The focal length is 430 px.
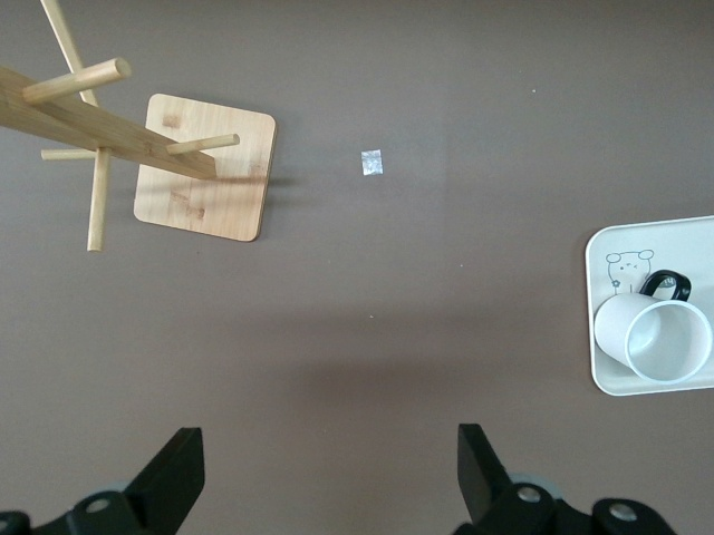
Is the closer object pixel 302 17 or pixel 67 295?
pixel 302 17

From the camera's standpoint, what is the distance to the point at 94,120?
0.969ft

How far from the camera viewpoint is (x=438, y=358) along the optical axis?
1.839 ft

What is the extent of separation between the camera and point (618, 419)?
22.18 inches

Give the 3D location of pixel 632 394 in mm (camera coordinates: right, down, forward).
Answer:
(352, 158, 555)

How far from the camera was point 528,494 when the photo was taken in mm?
104

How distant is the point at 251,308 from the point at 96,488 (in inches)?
13.30

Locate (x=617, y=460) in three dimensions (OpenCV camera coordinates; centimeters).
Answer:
(34.1, 25.1, 56.9)

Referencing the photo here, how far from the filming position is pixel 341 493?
58.3 cm

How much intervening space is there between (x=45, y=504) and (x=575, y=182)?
82.9cm

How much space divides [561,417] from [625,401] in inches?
3.34

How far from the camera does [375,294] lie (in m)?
0.554

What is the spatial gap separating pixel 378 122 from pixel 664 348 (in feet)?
1.495

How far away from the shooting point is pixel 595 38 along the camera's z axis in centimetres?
51.7

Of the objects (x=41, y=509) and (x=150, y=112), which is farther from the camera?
(x=41, y=509)

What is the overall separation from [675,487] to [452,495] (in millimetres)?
295

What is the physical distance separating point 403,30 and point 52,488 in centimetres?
76.4

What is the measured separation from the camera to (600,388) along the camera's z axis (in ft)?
1.824

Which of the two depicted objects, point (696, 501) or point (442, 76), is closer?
point (442, 76)

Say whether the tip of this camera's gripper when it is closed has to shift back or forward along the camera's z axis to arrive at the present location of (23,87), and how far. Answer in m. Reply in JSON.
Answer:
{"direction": "forward", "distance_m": 0.076}

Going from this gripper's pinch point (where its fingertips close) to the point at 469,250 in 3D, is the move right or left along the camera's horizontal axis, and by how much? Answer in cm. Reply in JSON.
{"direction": "right", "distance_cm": 14.7}

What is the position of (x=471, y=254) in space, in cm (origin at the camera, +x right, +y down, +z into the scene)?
(14.0, -2.2, 54.6)

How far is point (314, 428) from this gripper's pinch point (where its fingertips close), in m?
0.438

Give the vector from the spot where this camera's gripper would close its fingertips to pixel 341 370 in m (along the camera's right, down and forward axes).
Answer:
(-0.014, 0.066, 0.401)

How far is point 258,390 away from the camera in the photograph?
0.571m
